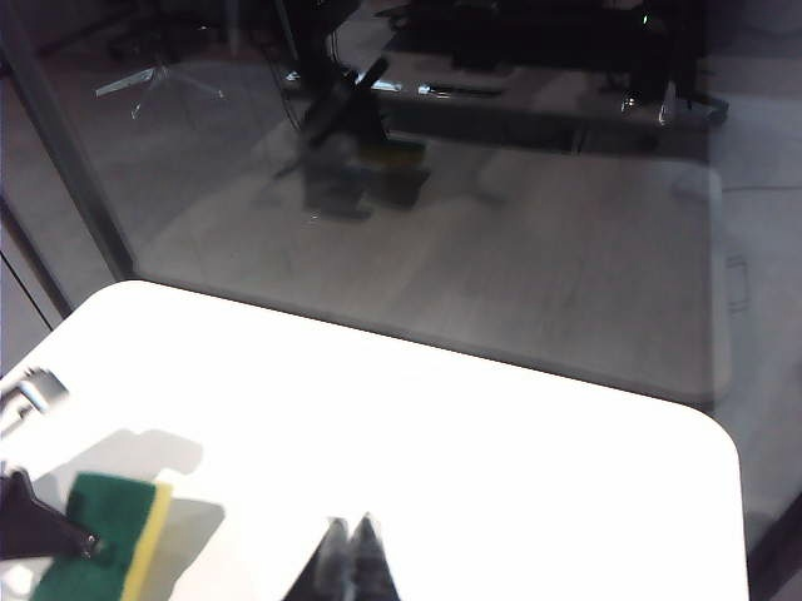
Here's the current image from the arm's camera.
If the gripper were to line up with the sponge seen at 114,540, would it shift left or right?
I'm going with left.

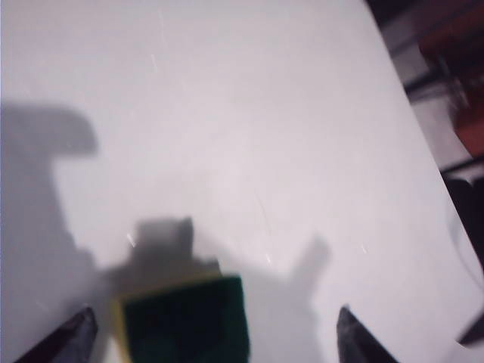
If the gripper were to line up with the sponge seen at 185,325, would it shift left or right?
I'm going with left.

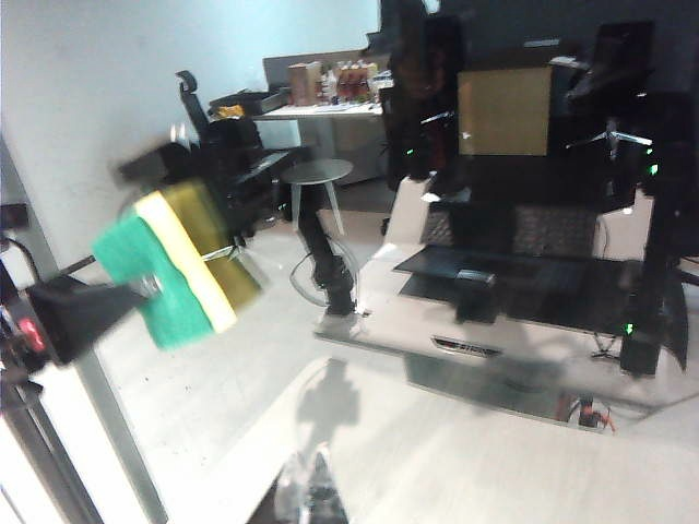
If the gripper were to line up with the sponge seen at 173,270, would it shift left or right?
I'm going with left.

